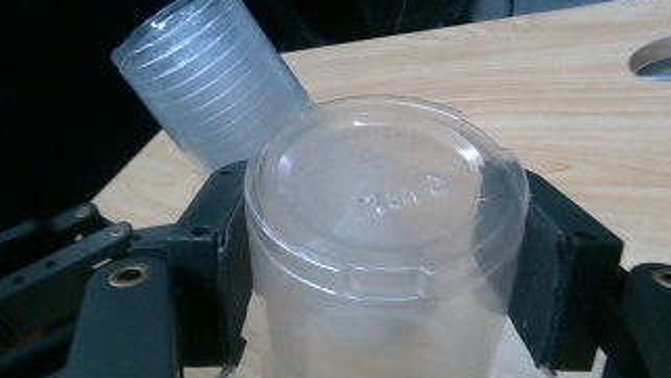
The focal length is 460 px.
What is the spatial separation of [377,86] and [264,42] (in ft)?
0.931

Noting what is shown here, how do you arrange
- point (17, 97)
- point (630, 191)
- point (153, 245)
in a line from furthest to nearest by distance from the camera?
1. point (17, 97)
2. point (630, 191)
3. point (153, 245)

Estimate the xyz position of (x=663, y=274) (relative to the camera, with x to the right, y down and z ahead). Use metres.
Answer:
(0.049, 0.013, 0.069)

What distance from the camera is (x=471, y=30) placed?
0.431 meters

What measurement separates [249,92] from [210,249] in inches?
3.80

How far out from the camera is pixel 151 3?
1.258 m

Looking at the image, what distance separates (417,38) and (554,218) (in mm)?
424

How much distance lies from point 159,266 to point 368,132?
4.8cm

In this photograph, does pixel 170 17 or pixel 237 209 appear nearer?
pixel 237 209

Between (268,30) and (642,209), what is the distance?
1495 mm

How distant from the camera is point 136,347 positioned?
5.3cm

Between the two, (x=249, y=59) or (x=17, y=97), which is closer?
(x=249, y=59)

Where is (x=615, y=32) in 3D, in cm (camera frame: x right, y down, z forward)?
(20.7, -11.6, 33.5)

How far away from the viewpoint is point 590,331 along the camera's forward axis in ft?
0.249

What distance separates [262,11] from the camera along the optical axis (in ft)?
4.960

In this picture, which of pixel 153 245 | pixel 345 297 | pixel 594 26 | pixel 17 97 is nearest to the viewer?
pixel 345 297

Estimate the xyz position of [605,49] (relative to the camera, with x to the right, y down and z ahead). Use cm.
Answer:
(19.4, -10.1, 32.7)

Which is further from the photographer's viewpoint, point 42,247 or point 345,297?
point 42,247

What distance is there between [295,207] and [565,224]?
0.045 metres

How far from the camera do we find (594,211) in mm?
242

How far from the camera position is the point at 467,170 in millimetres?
85

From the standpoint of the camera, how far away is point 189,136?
163 mm

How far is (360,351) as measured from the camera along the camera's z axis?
76 mm
